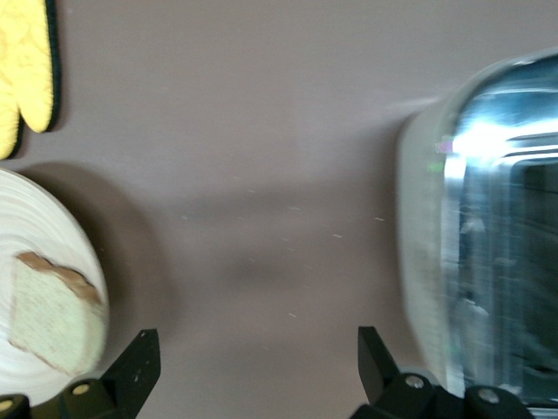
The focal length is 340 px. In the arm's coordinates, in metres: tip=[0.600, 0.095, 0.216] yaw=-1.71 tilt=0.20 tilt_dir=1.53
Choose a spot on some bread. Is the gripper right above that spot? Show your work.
Bread: at (58, 310)
Spot straight below the gripper: (307, 238)
Gap right in the image ≈ -0.296 m
Gap up in the image ≈ -0.090 m
Image right, in the arm's axes = (cos(yaw), sin(yaw)) = (cos(-1.71), sin(-1.71)) = (-0.139, -0.990)
Image up, in the arm's axes = (-sin(yaw), cos(yaw)) = (0.990, -0.139)
Move = gap right · image right + gap up · image up = -0.296 · (-0.139, -0.990) + (-0.090) · (0.990, -0.139) = (-0.048, 0.306) m
New position = tip + move = (0.600, 0.095) + (-0.048, 0.306) = (0.552, 0.401) m
Length of the move = √((-0.048)² + 0.306²) = 0.310 m
Lined up (within 0.02 m)? 0.310 ≥ 0.02, so no
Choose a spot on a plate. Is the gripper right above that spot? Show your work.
Plate: at (37, 224)
Spot straight below the gripper: (307, 238)
Gap right in the image ≈ -0.329 m
Gap up in the image ≈ 0.011 m
Image right, in the arm's axes = (cos(yaw), sin(yaw)) = (cos(-1.71), sin(-1.71)) = (-0.139, -0.990)
Image up, in the arm's axes = (-sin(yaw), cos(yaw)) = (0.990, -0.139)
Move = gap right · image right + gap up · image up = -0.329 · (-0.139, -0.990) + 0.011 · (0.990, -0.139) = (0.057, 0.324) m
New position = tip + move = (0.600, 0.095) + (0.057, 0.324) = (0.657, 0.419) m
Length of the move = √(0.057² + 0.324²) = 0.329 m
Lined up (within 0.02 m)? 0.329 ≥ 0.02, so no
